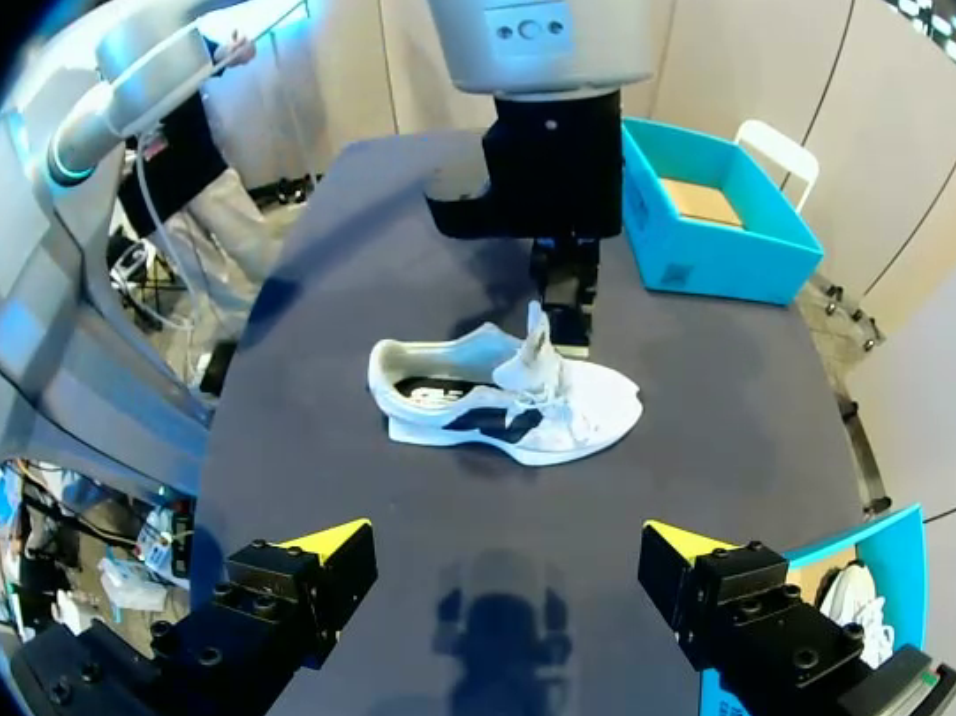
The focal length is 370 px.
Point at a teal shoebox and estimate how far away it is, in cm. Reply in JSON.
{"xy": [760, 262], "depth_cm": 44.7}
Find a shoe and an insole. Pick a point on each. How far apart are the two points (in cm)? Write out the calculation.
Shoe: at (493, 389), depth ≈ 33.3 cm
Insole: at (426, 391), depth ≈ 40.2 cm
Difference across the image ≈ 7.7 cm
Depth difference = 40.2 - 33.3 = 6.9 cm
Total distance = √(difference across the image² + depth difference²) = √(7.7² + 6.9²) = 10.3 cm
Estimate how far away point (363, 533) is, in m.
0.104
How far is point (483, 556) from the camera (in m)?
0.360
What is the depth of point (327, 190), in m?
0.665
